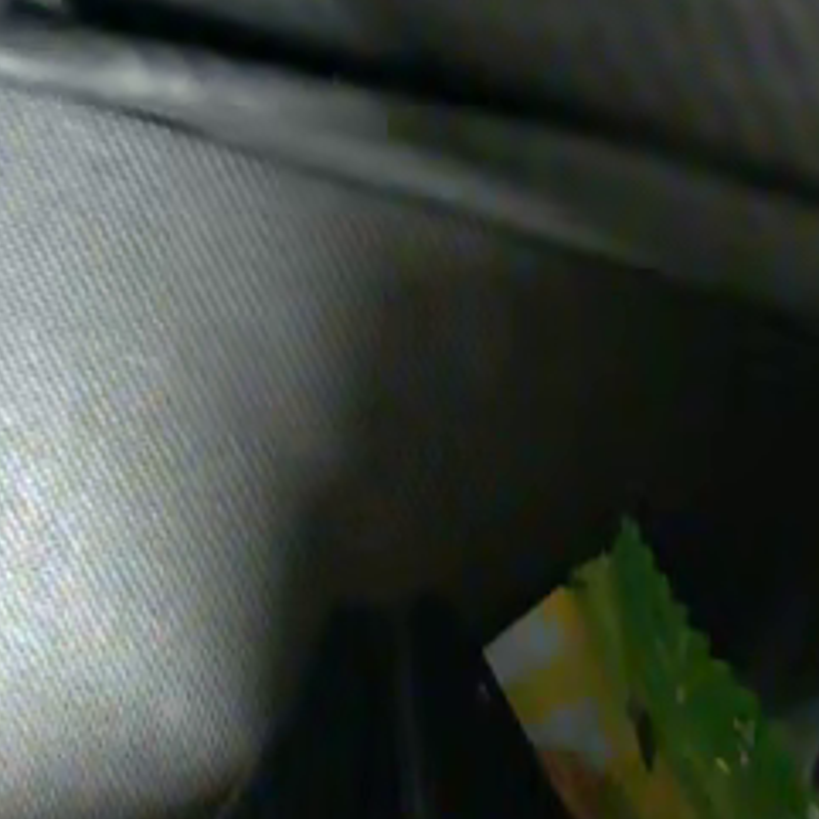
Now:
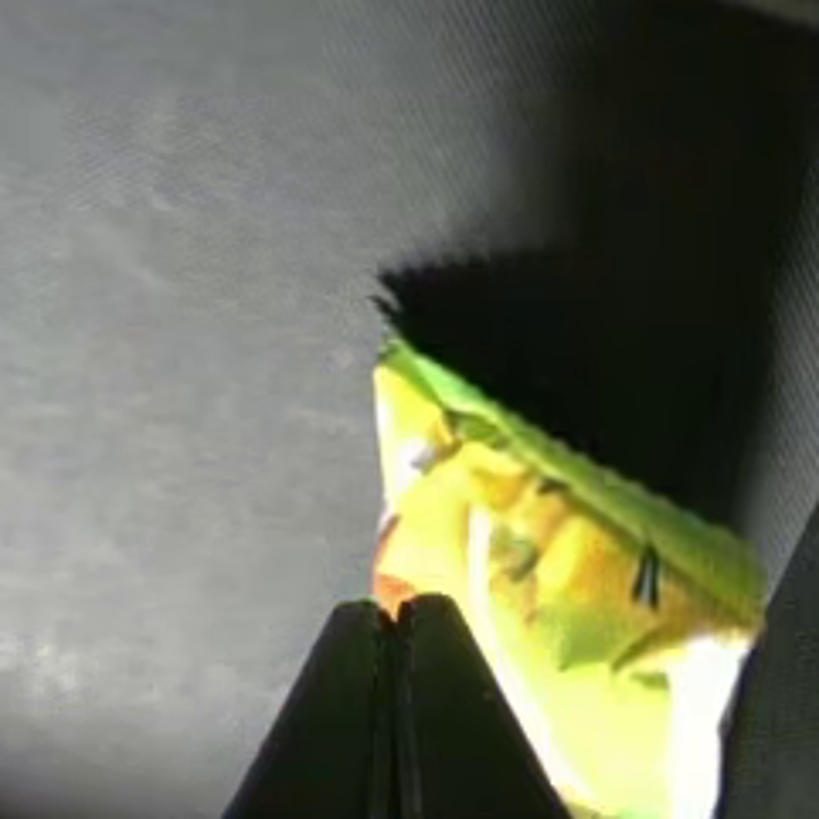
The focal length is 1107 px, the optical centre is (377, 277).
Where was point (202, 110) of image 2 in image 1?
[1, 385]
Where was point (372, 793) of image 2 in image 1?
on the gripper
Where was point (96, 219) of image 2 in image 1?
out of view
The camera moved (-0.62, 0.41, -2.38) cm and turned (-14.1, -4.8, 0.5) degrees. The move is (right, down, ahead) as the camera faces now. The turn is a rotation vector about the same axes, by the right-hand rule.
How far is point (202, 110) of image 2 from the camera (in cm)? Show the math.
Match in image 1: (1, 385)
Lens distortion: small
With the camera's turn undone = (1, 385) rotated by (14.1, 4.8, -0.5) degrees = (100, 114)
Disparity in x = 100 - 202 = -102 px
Pixels from centre = 100 - 377 = -277 px
Depth = (focal length · move right - pixels from centre · move ahead) / disparity = (1107 · (-0.62) - (-277) · (-2.38)) / (-102) = (-686.34 - 659.26) / (-102) = -1345.6 / (-102) = 13.2 cm
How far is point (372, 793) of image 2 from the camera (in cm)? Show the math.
Match in image 1: it moves with the camera, so can't triangulate
Depth by eye ≈ 6.5 cm
